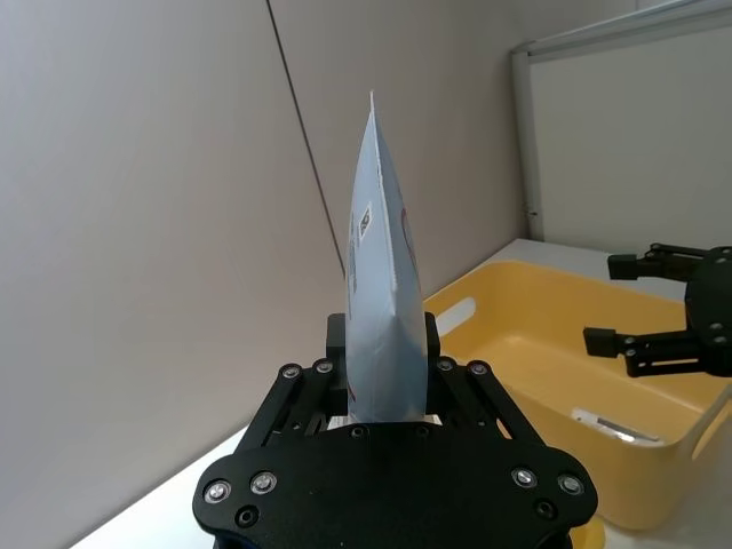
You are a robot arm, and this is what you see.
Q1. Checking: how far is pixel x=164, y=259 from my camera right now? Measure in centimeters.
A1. Approximately 47.5cm.

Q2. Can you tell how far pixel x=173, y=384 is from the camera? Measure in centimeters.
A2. Looks like 51.2cm.

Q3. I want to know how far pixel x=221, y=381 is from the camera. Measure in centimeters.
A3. It's 55.8cm away.

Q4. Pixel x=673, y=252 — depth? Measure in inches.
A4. About 11.1in from the camera.

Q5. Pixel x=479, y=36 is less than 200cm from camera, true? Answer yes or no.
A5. Yes.

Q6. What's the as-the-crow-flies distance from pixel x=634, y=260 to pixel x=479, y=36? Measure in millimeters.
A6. My estimate is 561mm.

